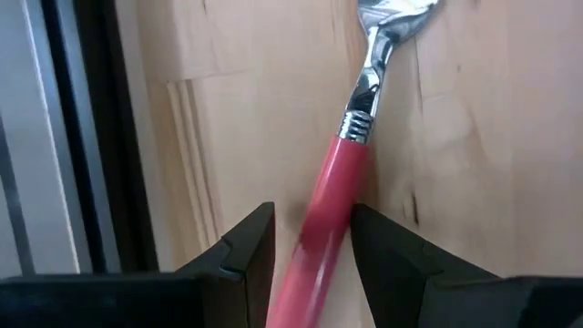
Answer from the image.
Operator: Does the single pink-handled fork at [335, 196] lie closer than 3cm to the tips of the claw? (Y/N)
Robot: Y
